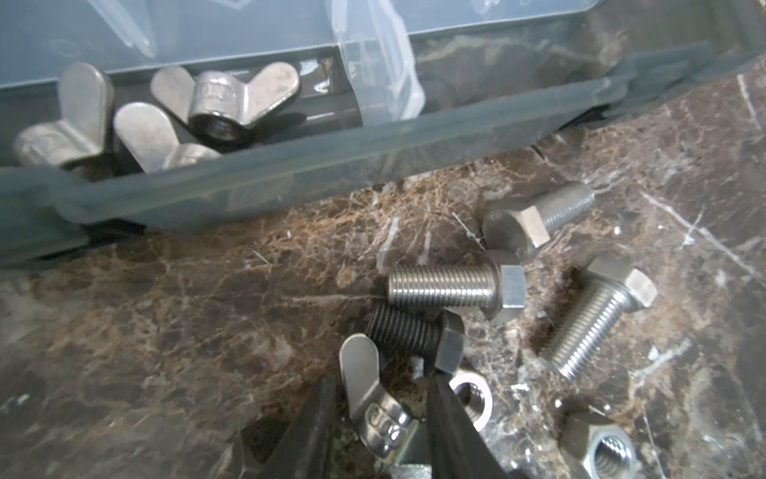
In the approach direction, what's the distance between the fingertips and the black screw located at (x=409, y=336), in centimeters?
around 0.9cm
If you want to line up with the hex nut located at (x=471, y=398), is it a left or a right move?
right
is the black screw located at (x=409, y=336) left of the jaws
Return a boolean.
false
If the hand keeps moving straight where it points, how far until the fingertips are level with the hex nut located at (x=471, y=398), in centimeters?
around 0.7cm
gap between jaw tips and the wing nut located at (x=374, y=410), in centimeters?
around 0.6cm
